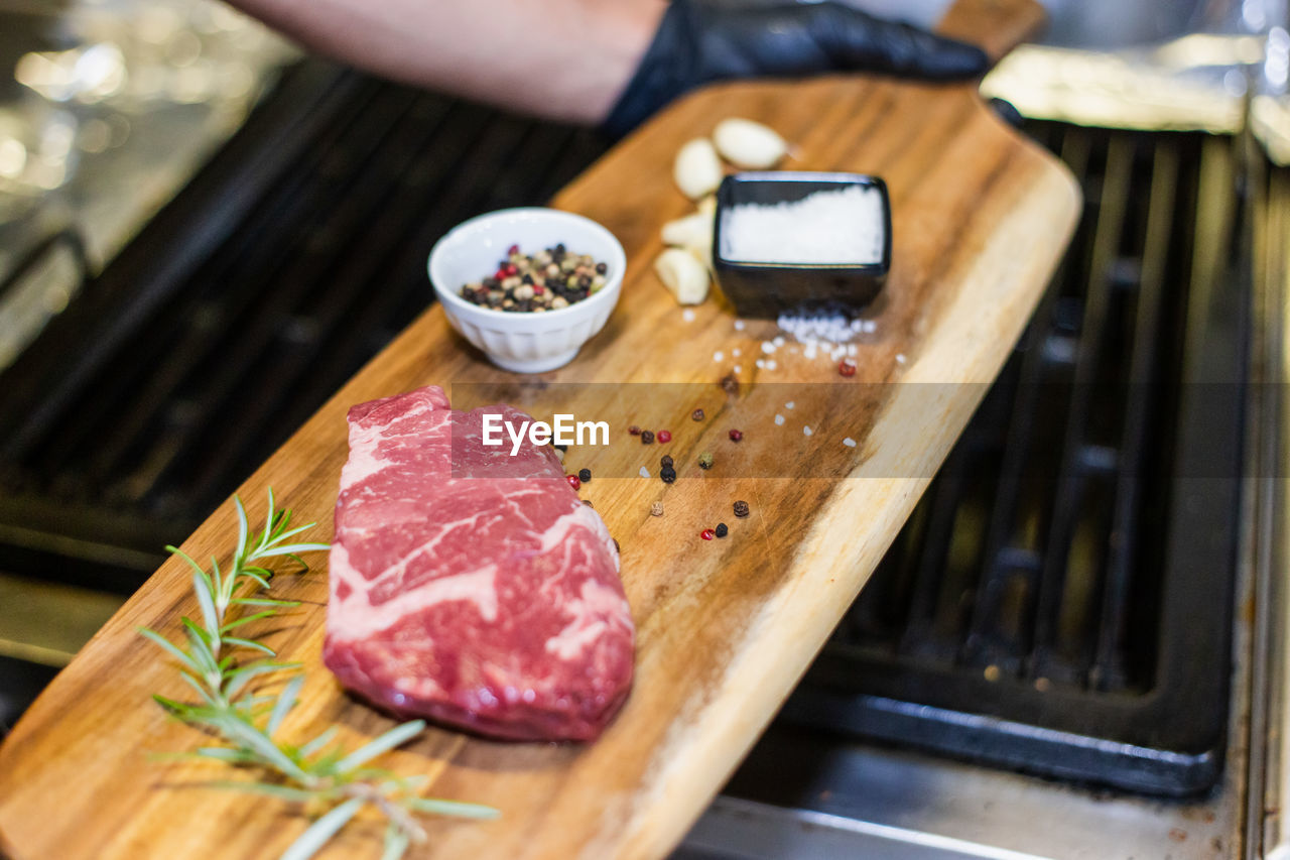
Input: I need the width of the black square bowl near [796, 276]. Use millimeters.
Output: 80mm
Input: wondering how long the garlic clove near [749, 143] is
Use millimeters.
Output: 38mm
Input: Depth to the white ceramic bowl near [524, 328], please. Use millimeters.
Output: 572mm
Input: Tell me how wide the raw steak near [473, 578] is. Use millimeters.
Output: 108mm
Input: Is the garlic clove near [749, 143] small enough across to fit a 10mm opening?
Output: nope
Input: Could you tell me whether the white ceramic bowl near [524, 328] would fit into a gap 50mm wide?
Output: nope
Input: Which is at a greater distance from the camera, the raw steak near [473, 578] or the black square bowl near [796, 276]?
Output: the black square bowl
